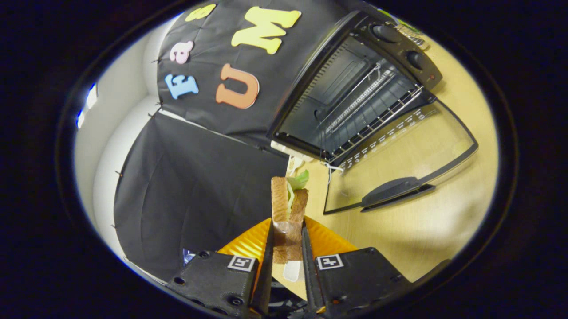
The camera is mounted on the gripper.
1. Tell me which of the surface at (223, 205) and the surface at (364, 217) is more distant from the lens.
The surface at (223, 205)
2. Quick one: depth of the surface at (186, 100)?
About 79.6 cm
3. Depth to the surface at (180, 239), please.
About 70.8 cm
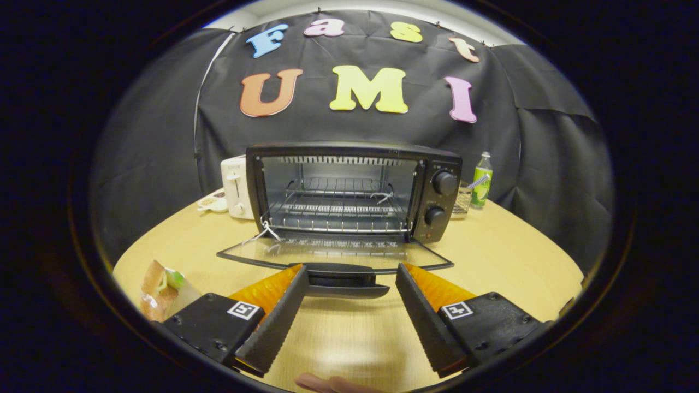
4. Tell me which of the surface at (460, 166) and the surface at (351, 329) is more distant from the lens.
The surface at (460, 166)
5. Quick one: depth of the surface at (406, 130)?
About 65.6 cm
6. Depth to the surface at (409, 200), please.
About 25.9 cm
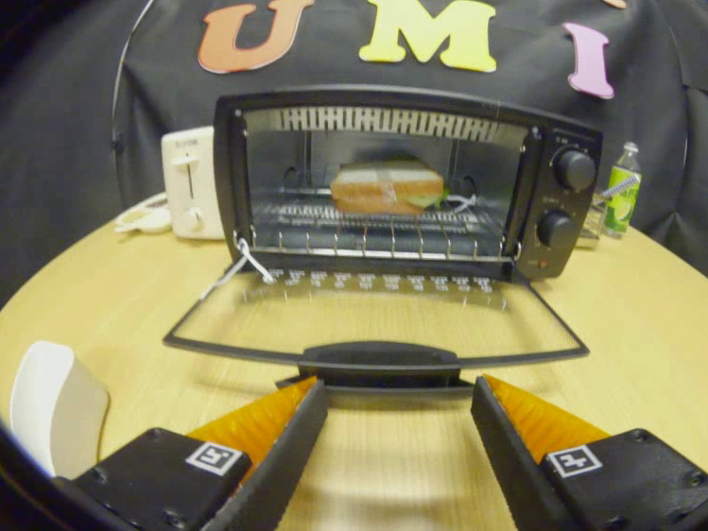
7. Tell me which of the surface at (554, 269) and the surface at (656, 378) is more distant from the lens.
The surface at (554, 269)
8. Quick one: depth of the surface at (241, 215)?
About 25.5 cm
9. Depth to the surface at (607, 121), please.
About 53.8 cm
